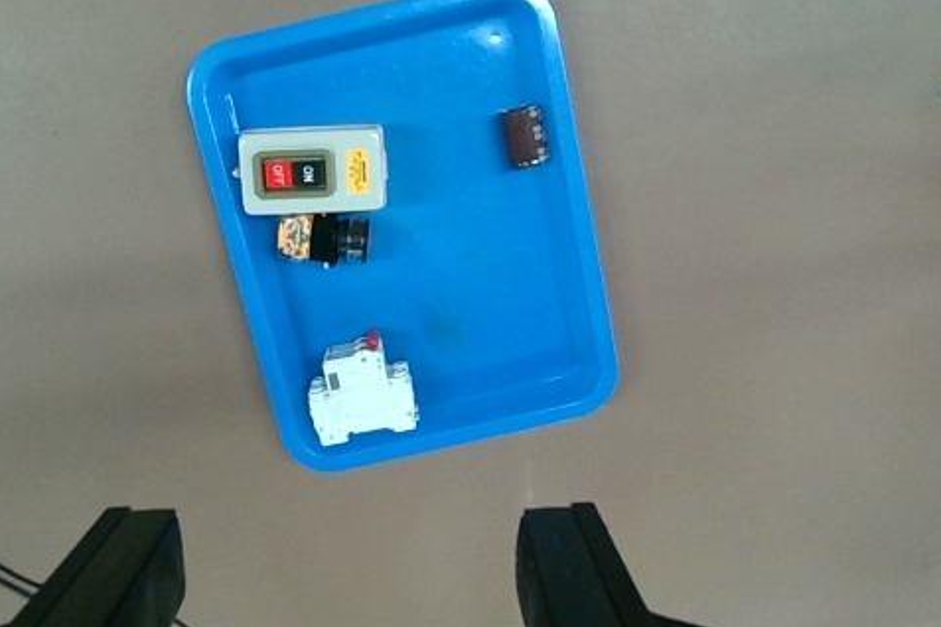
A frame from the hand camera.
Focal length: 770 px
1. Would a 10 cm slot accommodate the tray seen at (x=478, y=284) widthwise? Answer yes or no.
No.
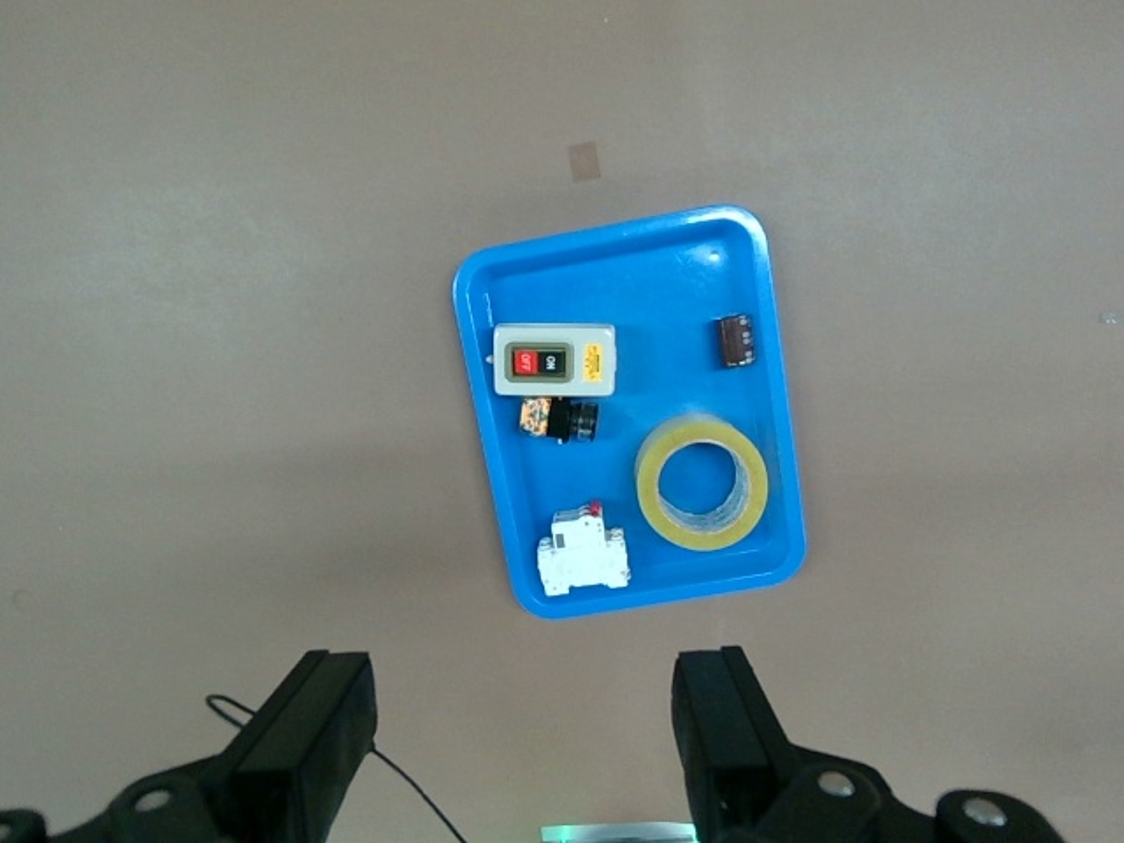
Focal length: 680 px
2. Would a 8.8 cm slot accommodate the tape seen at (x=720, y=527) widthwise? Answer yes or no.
No.
